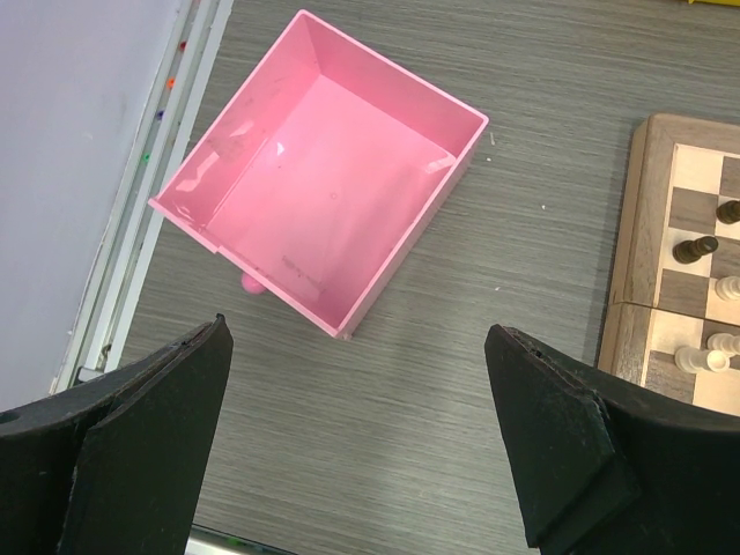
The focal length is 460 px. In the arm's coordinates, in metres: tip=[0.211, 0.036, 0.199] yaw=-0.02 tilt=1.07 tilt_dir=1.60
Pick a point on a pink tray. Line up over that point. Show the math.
Pink tray: at (325, 186)
Where the gripper would land: (383, 353)
Error right in the image ~ -0.045 m
Error up in the image ~ 0.128 m
Image right, in the arm's axes = (cos(yaw), sin(yaw)) = (cos(-0.02), sin(-0.02)) = (1.000, -0.020)
Image up, in the arm's axes = (-sin(yaw), cos(yaw)) = (0.020, 1.000)
Move = error right * image right + error up * image up = -0.045 * (1.000, -0.020) + 0.128 * (0.020, 1.000) = (-0.042, 0.129) m
Target = tip + move = (0.211, 0.036) + (-0.042, 0.129) = (0.169, 0.165) m
Length of the move = sqrt((-0.042)**2 + 0.129**2) = 0.136 m
Already lined up (within 0.02 m)? 0.136 >= 0.02, so no
